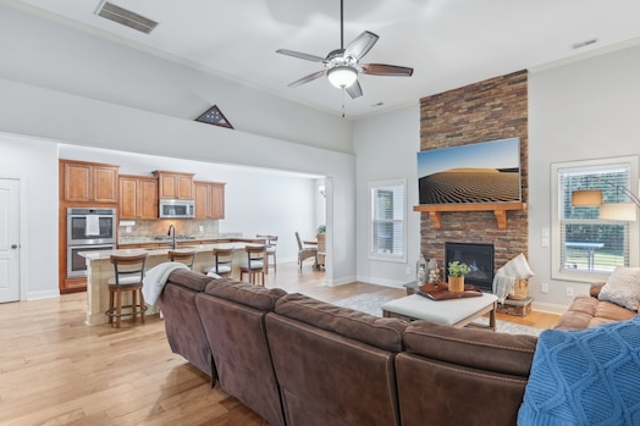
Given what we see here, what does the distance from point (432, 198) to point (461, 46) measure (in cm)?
239

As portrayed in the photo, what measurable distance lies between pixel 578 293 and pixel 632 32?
324 centimetres

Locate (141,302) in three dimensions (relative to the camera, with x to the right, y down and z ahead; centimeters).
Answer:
(-239, 120, 465)

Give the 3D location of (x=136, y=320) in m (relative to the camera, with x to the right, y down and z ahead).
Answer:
(-2.42, 1.43, 4.59)

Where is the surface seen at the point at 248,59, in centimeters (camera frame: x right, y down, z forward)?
(-95, -208, 459)

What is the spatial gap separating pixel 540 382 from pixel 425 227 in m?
5.12

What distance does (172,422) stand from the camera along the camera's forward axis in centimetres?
234

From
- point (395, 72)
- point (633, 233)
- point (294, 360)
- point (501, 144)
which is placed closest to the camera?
point (294, 360)

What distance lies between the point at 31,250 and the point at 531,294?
26.0 feet

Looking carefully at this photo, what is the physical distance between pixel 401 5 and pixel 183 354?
3.91m

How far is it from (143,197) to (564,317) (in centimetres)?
803

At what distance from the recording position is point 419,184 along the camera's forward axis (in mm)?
5795

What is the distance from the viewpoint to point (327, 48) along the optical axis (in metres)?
4.20

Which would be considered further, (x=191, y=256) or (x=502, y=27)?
(x=191, y=256)

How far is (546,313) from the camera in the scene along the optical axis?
180 inches

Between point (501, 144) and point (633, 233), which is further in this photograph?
point (501, 144)

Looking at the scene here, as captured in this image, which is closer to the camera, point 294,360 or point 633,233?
point 294,360

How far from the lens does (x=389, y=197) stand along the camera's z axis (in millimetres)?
6687

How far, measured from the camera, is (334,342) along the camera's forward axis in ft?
5.14

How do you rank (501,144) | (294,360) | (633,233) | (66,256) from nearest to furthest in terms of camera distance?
(294,360) < (633,233) < (501,144) < (66,256)

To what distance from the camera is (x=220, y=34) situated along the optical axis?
157 inches

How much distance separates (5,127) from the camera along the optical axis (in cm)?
347

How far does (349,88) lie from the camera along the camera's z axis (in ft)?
11.6
